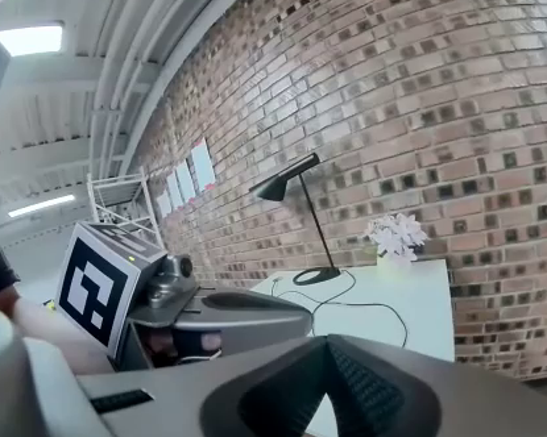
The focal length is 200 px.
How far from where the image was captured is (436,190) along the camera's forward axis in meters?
0.477

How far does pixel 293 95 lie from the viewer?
0.763m

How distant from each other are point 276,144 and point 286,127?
9.1 cm

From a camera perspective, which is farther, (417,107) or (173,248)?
(173,248)

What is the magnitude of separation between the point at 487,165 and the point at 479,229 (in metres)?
0.205

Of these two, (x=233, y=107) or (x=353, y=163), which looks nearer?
(x=353, y=163)

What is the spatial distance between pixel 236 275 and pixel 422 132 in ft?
4.238

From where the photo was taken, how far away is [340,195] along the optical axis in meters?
0.716

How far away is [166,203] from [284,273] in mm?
1460

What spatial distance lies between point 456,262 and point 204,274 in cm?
172.6

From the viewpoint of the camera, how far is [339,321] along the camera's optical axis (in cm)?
43.3

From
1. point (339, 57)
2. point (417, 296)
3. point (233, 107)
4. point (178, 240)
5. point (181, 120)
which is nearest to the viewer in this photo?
point (417, 296)

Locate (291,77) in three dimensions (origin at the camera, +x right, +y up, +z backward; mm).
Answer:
(48, 593, -748)

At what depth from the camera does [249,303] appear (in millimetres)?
169

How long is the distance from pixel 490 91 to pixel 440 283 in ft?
1.964

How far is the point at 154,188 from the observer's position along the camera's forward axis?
2058 mm

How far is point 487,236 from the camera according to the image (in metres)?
0.381

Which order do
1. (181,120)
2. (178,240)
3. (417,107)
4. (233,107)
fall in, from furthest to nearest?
(178,240) → (181,120) → (233,107) → (417,107)

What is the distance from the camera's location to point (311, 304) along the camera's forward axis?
57.4 centimetres

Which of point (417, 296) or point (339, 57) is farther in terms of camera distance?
point (339, 57)

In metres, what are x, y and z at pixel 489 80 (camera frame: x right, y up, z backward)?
(0.582, 0.434, -0.293)

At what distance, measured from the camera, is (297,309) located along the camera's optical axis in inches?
6.25

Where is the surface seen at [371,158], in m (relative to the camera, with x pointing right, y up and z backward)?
(0.322, 0.213, -0.608)
